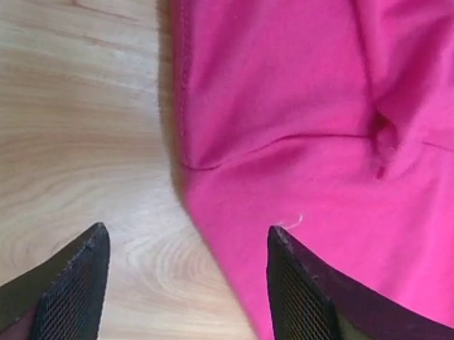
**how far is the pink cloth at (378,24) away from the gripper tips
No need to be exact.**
about 5 in

